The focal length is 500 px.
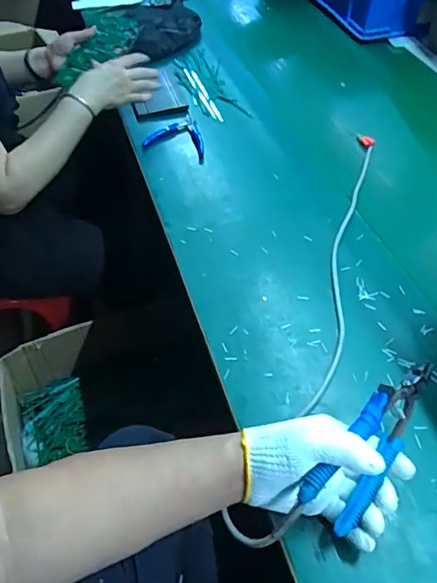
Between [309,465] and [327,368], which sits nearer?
[309,465]

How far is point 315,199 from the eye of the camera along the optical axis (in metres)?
0.791

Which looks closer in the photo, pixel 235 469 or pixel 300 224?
pixel 235 469

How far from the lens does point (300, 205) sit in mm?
782

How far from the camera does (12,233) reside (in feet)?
3.157

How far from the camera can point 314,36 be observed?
1.247 meters

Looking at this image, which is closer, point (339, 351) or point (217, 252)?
point (339, 351)

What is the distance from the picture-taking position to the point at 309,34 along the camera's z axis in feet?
4.133

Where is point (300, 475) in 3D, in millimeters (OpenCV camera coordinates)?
(72, 162, 447)

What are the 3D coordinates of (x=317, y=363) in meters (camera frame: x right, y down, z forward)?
(0.119, 0.085, 0.604)

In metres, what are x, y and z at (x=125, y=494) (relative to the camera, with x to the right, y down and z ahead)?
(-0.080, 0.173, 0.430)

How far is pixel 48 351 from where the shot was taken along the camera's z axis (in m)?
0.992

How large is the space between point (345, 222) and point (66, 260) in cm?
56.7

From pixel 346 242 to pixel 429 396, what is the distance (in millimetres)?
249

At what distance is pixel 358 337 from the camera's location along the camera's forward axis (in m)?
0.629

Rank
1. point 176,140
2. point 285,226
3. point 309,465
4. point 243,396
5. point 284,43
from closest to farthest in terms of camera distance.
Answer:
point 309,465 < point 243,396 < point 285,226 < point 176,140 < point 284,43

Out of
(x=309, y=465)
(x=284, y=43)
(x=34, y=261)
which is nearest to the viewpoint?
(x=309, y=465)

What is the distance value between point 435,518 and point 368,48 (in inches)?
42.41

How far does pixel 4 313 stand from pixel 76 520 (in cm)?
72.4

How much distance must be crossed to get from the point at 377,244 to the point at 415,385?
0.998 feet

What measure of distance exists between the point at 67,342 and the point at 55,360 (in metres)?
0.053

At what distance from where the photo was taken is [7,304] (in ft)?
3.397

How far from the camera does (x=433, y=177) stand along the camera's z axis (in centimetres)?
86.0
